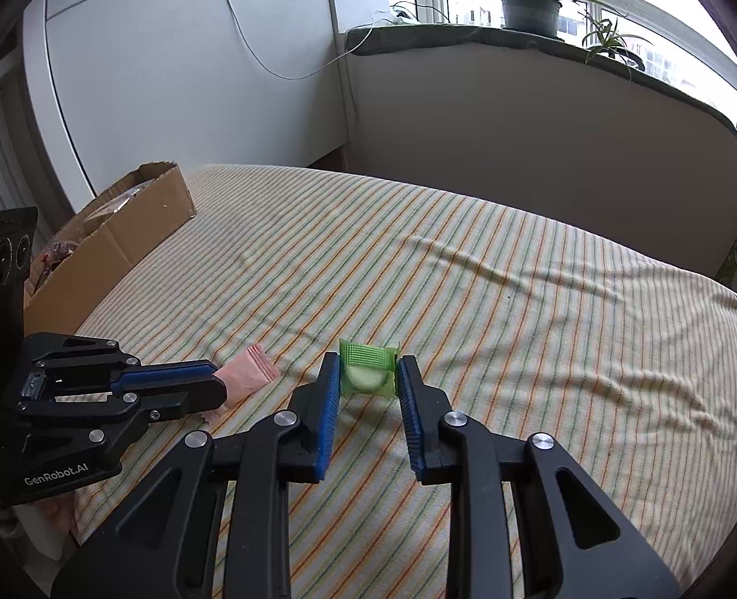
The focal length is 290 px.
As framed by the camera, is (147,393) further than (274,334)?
No

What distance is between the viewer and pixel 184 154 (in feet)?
1.181

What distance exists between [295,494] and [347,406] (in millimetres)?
48

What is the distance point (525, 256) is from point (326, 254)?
0.139 m

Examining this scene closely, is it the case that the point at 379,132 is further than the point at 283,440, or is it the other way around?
the point at 379,132

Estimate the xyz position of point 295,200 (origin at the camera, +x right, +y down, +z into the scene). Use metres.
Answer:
(-0.068, -0.091, 0.255)

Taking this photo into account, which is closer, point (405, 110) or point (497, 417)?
point (497, 417)

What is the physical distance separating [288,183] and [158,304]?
17.8 cm

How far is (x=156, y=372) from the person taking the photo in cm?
11.1

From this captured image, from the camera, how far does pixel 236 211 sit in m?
0.260

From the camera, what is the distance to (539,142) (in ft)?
1.479

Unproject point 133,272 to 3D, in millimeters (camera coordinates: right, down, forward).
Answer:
(-228, -24, 217)

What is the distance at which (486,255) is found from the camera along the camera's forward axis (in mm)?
186

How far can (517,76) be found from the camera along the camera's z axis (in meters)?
0.379

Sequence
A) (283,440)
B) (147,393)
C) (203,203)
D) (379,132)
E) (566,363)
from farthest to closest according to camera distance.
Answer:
(379,132) → (203,203) → (566,363) → (147,393) → (283,440)

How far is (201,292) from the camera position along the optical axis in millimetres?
190

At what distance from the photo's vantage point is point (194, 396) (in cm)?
11.4

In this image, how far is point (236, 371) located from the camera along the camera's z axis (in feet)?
0.445

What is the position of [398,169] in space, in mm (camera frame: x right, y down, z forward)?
(76, -328, 689)

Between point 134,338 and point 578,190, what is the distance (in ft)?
2.374

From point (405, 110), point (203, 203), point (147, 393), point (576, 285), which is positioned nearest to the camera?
point (147, 393)
